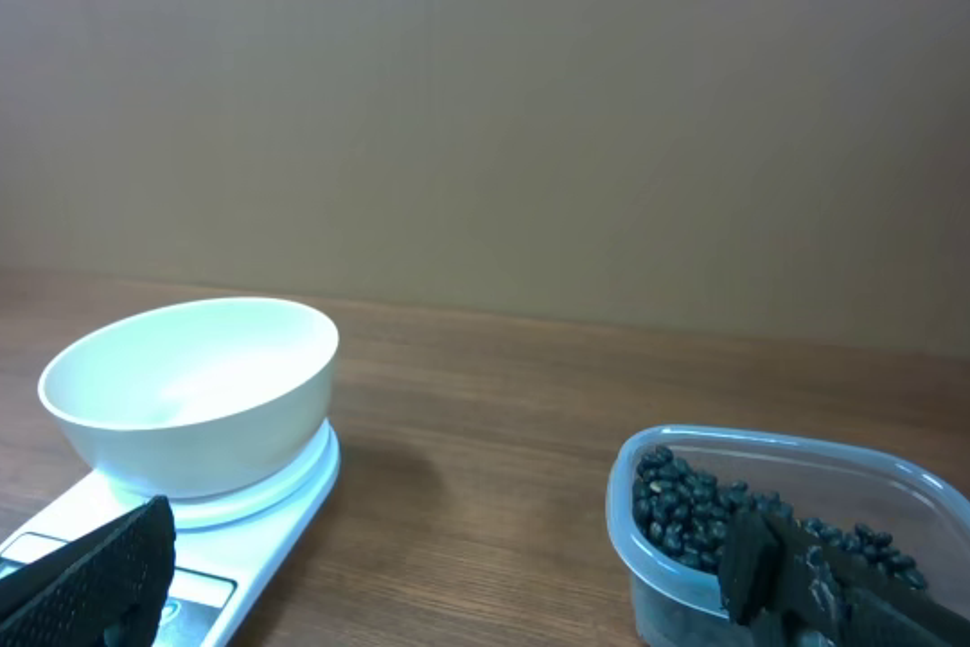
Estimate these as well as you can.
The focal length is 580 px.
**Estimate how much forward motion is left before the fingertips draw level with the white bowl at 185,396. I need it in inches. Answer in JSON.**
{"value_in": 10.7}

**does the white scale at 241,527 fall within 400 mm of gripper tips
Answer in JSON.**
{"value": true}

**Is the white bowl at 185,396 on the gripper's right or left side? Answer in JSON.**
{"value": "left"}

